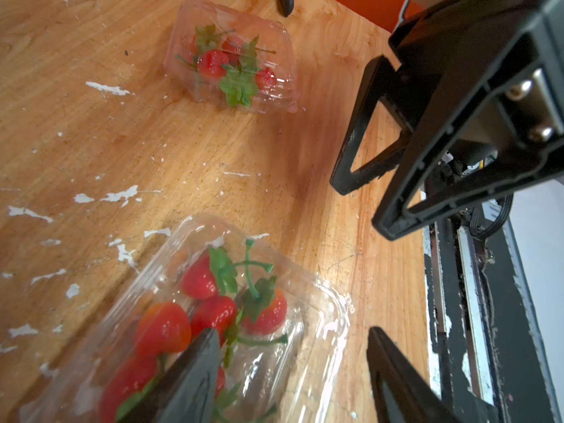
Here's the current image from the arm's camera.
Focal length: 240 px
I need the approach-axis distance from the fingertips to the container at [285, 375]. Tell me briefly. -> Around 1.8 centimetres to go.
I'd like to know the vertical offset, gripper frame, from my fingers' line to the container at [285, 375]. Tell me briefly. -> Around 5.5 centimetres down, I think.
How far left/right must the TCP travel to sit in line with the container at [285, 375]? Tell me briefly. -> Maybe 0.4 centimetres left.
